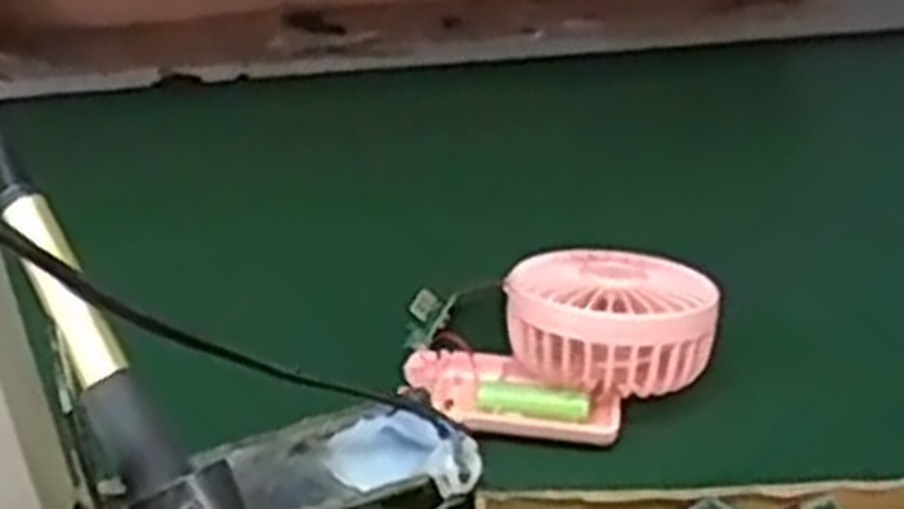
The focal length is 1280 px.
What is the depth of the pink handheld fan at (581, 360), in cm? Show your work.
Endpoints: (409, 354), (691, 386)
Physical size: about 12.6 cm
Apparent size = sqrt((691 - 409)^2 + (386 - 354)^2) = 284 px
Distance from the camera = focal length * physical size / apparent size = 1280 * 12.6 / 284 = 56.8 cm
